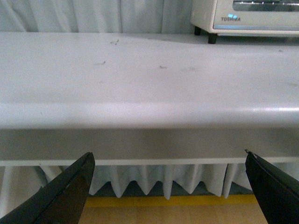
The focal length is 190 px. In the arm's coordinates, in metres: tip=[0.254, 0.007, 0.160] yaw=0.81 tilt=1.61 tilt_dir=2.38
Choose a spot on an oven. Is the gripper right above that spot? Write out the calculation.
Oven: pixel (203, 14)
Spot straight below the gripper: (161, 190)
Gap right in the image ~ 0.119 m
Gap up in the image ~ 0.424 m
Image right, in the arm's axes = (cos(yaw), sin(yaw)) = (cos(0.81), sin(0.81)) = (0.689, 0.724)
Image up, in the arm's axes = (-sin(yaw), cos(yaw)) = (-0.724, 0.689)
Move = gap right * image right + gap up * image up = 0.119 * (0.689, 0.724) + 0.424 * (-0.724, 0.689) = (-0.225, 0.378) m
New position = tip + move = (0.254, 0.007) + (-0.225, 0.378) = (0.029, 0.385) m
Distance to move = sqrt((-0.225)**2 + 0.378**2) = 0.440 m
Lined up (within 0.02 m)? 0.440 >= 0.02, so no
